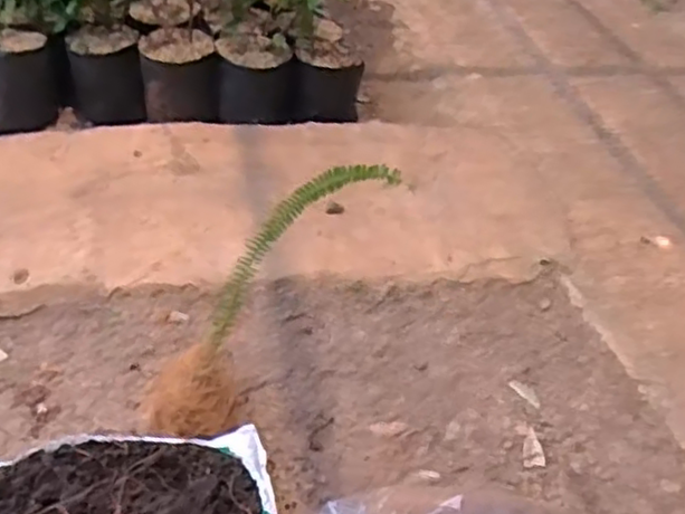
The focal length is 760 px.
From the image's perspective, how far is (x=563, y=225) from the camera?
138.5 centimetres

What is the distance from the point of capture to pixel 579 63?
6.167 feet

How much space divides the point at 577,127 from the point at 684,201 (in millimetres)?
287

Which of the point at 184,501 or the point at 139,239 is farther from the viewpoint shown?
the point at 139,239

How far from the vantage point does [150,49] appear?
1.428 metres

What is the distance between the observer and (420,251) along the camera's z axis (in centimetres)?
127.0

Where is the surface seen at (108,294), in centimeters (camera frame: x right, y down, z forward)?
(-35.3, 5.7, 112.8)

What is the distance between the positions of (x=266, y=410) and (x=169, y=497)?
0.202 m

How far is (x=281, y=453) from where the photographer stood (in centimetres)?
97.0

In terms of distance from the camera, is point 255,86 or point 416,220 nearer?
point 416,220

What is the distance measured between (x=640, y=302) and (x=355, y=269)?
464 millimetres

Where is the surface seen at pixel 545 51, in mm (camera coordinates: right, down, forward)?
(507, -512, 1913)

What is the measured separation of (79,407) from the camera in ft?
3.209

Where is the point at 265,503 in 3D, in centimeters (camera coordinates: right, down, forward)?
(-8.8, 28.1, 85.7)

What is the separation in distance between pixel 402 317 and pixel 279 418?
0.890ft

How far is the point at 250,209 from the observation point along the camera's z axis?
50.20 inches

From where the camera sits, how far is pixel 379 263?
4.079 feet

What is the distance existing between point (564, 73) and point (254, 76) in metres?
0.794

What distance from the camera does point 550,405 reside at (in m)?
1.076

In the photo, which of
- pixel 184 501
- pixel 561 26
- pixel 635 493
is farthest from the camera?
pixel 561 26

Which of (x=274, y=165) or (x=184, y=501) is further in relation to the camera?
(x=274, y=165)

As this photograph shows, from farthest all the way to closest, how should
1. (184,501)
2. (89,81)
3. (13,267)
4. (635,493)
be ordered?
(89,81) > (13,267) > (635,493) > (184,501)

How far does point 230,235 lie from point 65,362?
32.9 cm
